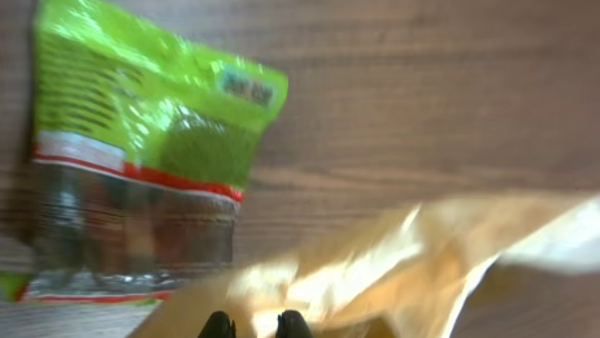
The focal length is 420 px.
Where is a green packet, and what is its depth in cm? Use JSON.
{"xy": [159, 107], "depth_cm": 23.1}
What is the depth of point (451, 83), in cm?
35.1
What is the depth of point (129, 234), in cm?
24.5
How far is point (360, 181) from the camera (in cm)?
33.8
